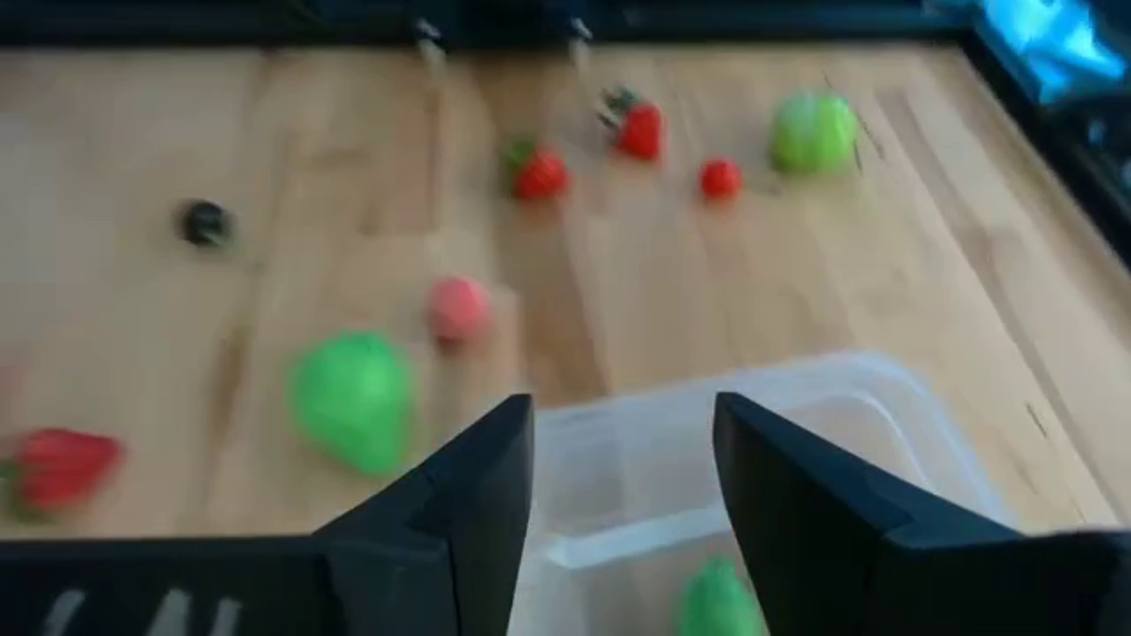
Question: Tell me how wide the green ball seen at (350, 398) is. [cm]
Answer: 4.7 centimetres

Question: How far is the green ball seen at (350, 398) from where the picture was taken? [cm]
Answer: 22.8 centimetres

